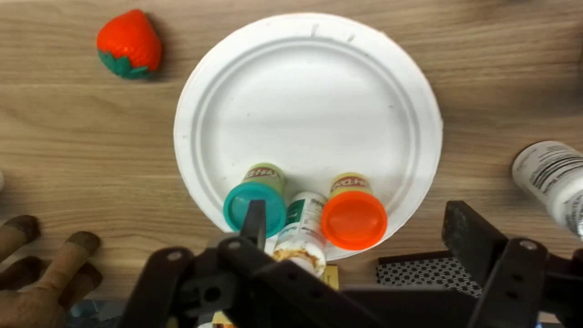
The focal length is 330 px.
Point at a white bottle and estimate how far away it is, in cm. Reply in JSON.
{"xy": [547, 166], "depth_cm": 24.5}
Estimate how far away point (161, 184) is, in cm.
32.8
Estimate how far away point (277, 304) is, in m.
0.09
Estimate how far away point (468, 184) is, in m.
0.30
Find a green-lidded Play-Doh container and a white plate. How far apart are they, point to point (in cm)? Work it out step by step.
Green-lidded Play-Doh container: at (262, 185), depth ≈ 25.7 cm
White plate: at (308, 98), depth ≈ 27.3 cm
Difference across the image ≈ 7.9 cm
Depth difference = 27.3 - 25.7 = 1.6 cm
Straight-line distance = sqrt(difference across the image^2 + depth difference^2) = sqrt(7.9^2 + 1.6^2) = 8.1 cm
